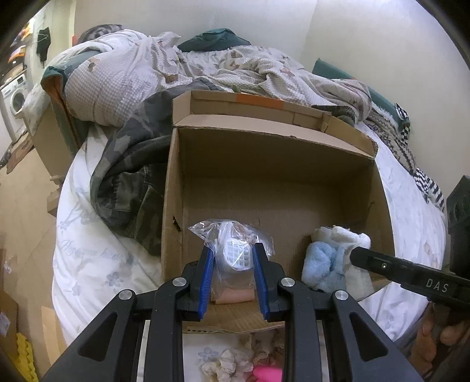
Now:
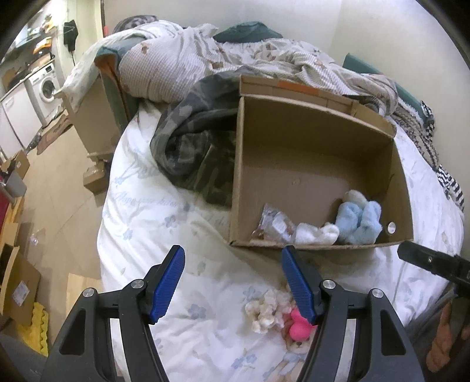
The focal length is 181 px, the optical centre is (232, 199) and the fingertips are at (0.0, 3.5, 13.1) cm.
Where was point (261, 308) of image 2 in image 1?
[217, 372]
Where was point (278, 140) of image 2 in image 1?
[231, 172]
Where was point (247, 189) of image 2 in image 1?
[195, 238]
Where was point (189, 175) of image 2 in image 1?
[128, 224]
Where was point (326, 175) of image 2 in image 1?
[292, 209]
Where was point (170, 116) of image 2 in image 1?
[106, 151]
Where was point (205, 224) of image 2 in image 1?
[148, 282]
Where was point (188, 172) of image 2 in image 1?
[126, 221]
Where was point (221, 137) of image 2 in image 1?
[163, 173]
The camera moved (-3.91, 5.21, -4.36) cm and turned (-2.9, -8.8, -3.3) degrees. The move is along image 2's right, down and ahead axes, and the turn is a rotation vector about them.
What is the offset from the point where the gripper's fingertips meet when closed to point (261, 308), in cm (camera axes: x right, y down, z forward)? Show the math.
In image 1: (217, 372)
Lens distortion: too large to triangulate
Depth by eye ≈ 18.9 cm
Right of the camera ≈ 3.4 cm
Down from the camera ≈ 13.1 cm
Offset = (right, down, depth) − fingertips = (3.4, 13.1, 18.9) − (0.0, 3.5, 13.1) = (3.4, 9.6, 5.8) cm
Between the fingers? no
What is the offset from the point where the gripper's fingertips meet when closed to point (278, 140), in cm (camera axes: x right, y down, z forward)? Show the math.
In image 1: (231, 172)
Lens distortion: too large to triangulate
Depth by eye ≈ 29.3 cm
Right of the camera ≈ 7.9 cm
Down from the camera ≈ -10.2 cm
Offset = (right, down, depth) − fingertips = (7.9, -10.2, 29.3) − (0.0, 3.5, 13.1) = (7.9, -13.7, 16.2) cm
Between the fingers? no
